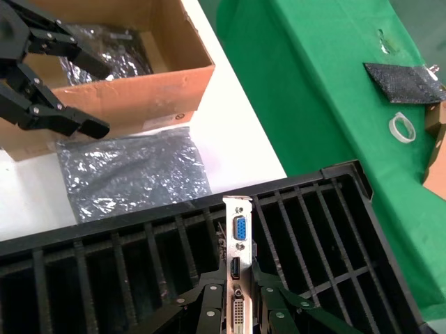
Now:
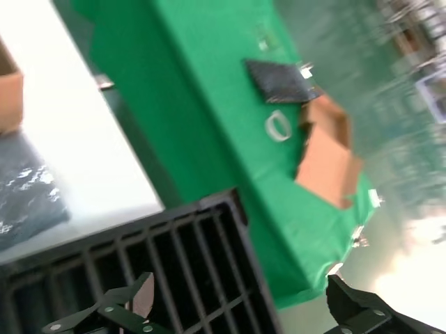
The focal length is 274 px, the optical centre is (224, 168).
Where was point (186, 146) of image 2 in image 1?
[303, 146]
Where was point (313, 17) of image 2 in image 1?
[433, 22]
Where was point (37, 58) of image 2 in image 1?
hidden
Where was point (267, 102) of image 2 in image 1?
[390, 103]
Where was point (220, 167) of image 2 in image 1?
hidden
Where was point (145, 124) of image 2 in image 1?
hidden
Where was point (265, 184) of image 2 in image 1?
[388, 184]
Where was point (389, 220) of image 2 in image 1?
out of view
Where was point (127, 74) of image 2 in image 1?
[249, 83]
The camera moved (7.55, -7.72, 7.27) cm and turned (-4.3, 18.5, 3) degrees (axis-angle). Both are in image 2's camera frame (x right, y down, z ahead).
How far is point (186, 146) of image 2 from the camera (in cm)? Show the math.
Match in image 1: (303, 146)
Lens distortion: small
With the camera's turn undone = (303, 146) rotated by (4.3, -18.5, -3) degrees = (211, 124)
Parallax in x = 211 - 186 = 25 px
Pixels from centre = 211 - 224 = -13 px
Depth = (focal length * move right - pixels from centre * move ahead) / parallax = (274 * 7.55 - (-13) * 7.27) / 25 = (2068.7 - (-94.51)) / 25 = 2163.21 / 25 = 86.5 cm
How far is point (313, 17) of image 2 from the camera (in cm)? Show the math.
Match in image 1: (433, 22)
Lens distortion: small
With the camera's turn undone = (433, 22) rotated by (4.3, -18.5, -3) degrees = (316, 13)
Parallax in y = 13 - 17 = -4 px, too small to triangulate
Depth by eye ≈ 361.7 cm
